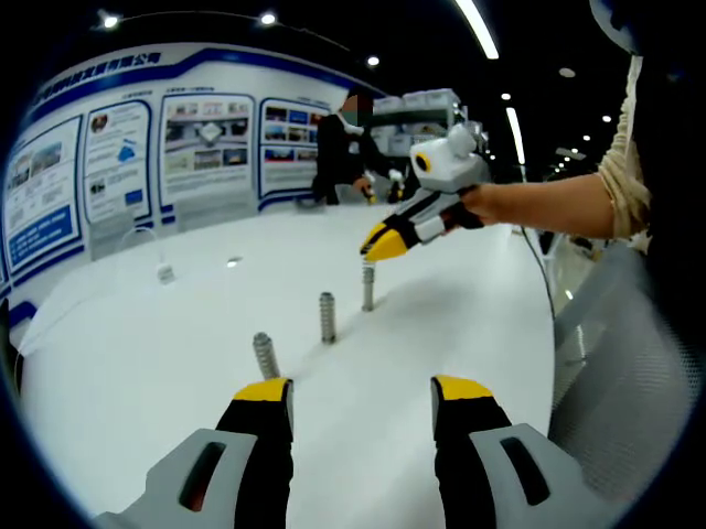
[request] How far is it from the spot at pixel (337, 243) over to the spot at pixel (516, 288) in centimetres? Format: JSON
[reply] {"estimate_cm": 44.4}
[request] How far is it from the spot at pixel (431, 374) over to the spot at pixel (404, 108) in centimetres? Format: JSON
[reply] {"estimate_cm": 288.5}
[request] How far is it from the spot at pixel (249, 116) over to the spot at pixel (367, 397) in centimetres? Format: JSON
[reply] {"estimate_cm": 246.8}
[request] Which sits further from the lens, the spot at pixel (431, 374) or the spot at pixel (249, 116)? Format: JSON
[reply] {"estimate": "spot at pixel (249, 116)"}
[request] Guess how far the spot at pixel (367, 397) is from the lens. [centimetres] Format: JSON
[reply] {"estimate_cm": 17.8}
